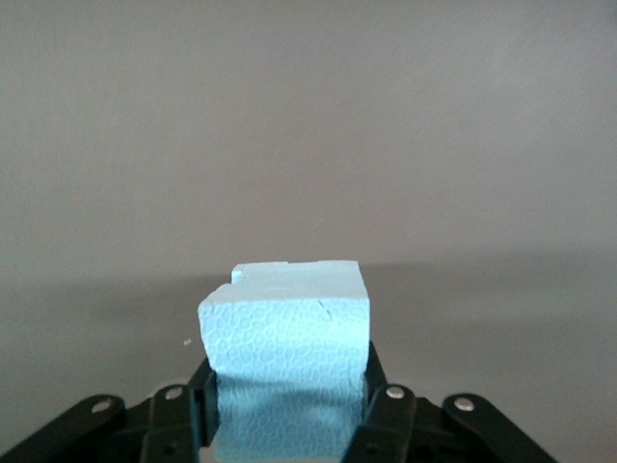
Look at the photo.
- I'd like to know the distance between the surface at (188, 297) and the blue block located at (286, 347).
- Approximately 17.8 cm.
- Tell me the distance from the camera to the blue block located at (286, 347).
- About 12.4 cm.
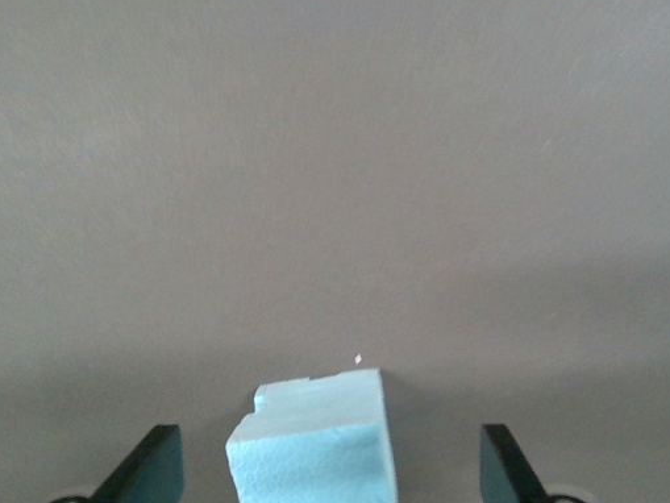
- I'd like to know the distance between the surface at (209, 124) and the blue block located at (317, 472).
- Approximately 16.0 cm.
- Tell me the distance from the camera to the blue block located at (317, 472).
- About 18.5 cm.
